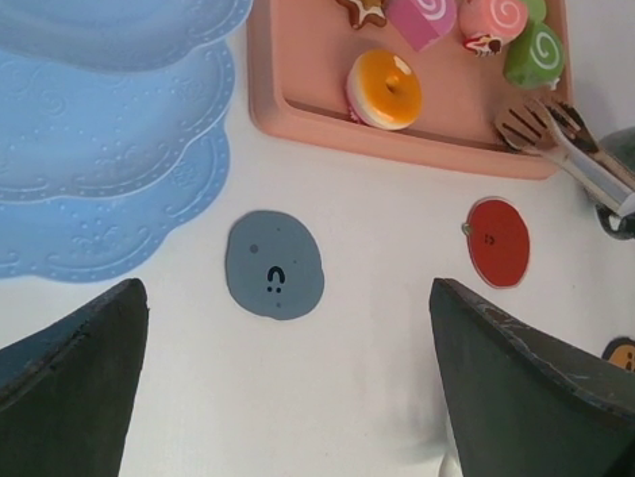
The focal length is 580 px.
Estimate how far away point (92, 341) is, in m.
0.11
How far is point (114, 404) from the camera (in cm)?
12.0
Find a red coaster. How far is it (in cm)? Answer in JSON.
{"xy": [496, 233], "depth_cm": 56.4}
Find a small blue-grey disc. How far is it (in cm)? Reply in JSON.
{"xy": [273, 266], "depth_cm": 46.1}
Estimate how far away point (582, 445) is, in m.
0.07
